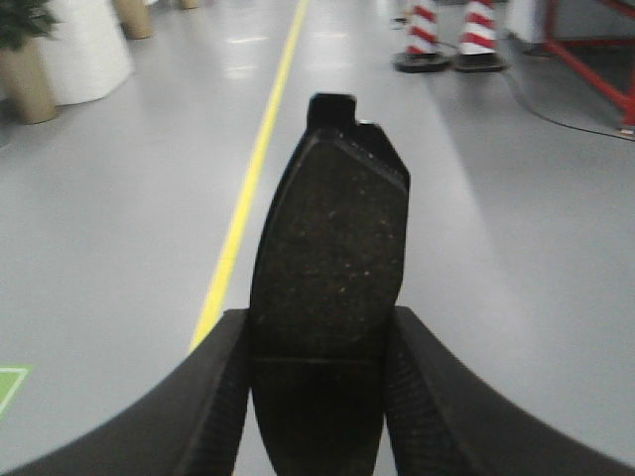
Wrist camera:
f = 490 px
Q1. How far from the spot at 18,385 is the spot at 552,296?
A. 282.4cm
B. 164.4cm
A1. B

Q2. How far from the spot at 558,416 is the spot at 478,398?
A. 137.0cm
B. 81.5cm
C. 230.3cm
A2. A

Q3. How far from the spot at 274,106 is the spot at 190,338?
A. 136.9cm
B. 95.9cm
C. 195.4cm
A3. C

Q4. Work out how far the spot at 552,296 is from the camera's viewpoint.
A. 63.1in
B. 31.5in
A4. A

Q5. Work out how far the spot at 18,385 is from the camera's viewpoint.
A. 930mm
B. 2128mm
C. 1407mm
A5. C

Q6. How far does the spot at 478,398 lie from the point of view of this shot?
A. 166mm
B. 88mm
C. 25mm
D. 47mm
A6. B

